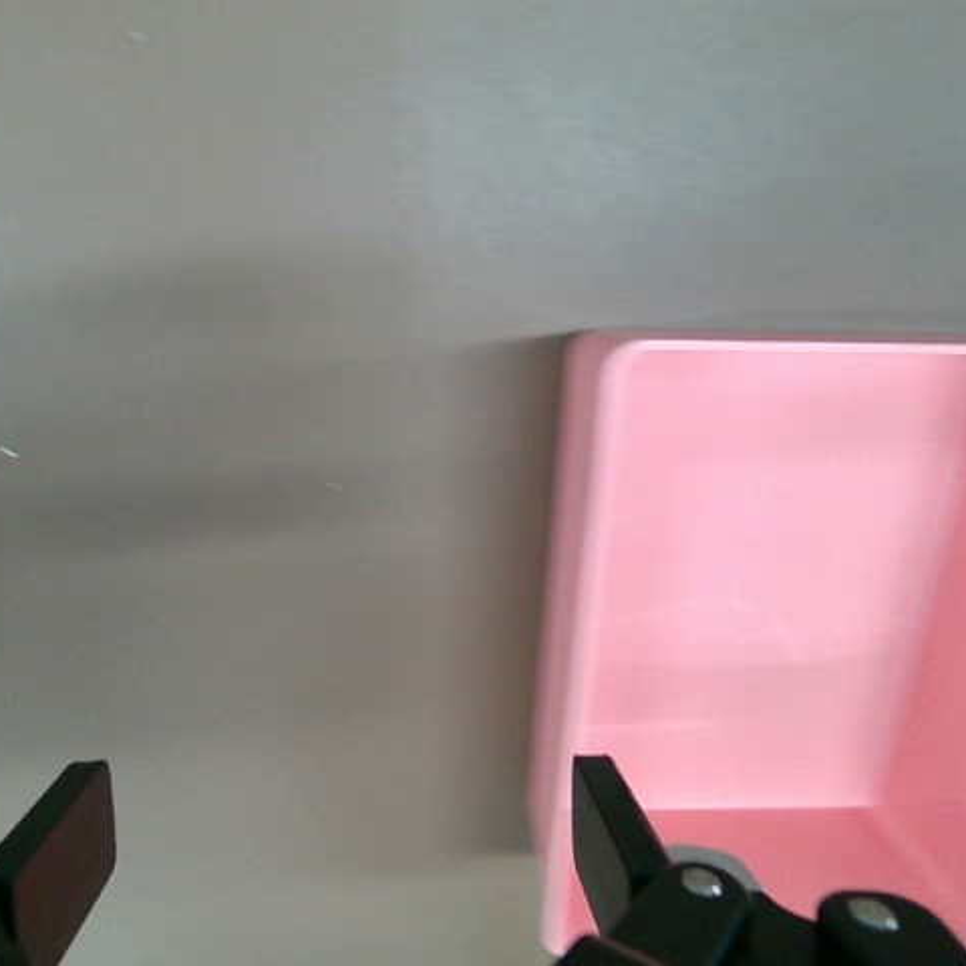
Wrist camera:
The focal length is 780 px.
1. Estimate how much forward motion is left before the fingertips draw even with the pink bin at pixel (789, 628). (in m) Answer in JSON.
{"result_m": 0.283}
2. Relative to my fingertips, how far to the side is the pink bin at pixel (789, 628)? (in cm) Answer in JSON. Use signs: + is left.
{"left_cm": -24.5}
